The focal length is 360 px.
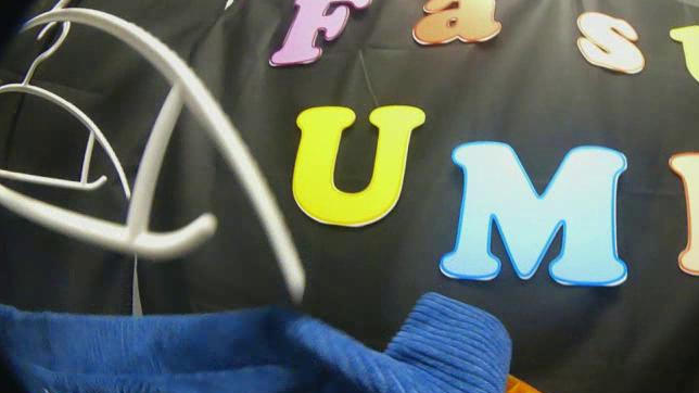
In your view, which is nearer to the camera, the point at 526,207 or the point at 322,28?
the point at 526,207

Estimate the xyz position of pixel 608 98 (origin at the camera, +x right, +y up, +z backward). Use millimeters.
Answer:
(520, 256, -559)

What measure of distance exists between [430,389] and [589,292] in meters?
0.549

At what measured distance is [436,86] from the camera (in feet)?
2.342

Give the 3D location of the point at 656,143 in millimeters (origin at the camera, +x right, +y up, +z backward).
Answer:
(598, 140, -492)

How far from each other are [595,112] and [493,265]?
0.422 meters

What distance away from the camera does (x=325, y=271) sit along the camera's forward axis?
666mm

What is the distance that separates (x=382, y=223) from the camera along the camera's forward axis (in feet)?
2.158

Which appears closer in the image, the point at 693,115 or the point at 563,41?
the point at 693,115

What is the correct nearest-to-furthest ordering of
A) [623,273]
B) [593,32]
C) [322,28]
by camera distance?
[623,273] → [593,32] → [322,28]

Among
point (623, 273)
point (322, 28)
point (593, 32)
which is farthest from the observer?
point (322, 28)

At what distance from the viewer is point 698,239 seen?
403 millimetres

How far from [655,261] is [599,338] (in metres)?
0.200

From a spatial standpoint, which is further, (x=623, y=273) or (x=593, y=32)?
(x=593, y=32)

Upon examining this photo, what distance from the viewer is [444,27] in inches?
30.14

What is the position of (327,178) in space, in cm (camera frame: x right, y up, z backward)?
(-4.9, 4.2, -73.8)

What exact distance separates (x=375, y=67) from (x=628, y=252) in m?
0.720

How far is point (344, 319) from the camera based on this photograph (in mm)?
621

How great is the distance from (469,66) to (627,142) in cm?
39.7

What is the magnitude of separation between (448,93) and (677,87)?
21.85 inches

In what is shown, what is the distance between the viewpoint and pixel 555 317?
0.490m

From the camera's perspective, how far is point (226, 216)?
2.548 ft

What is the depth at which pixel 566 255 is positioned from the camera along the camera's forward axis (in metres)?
0.511
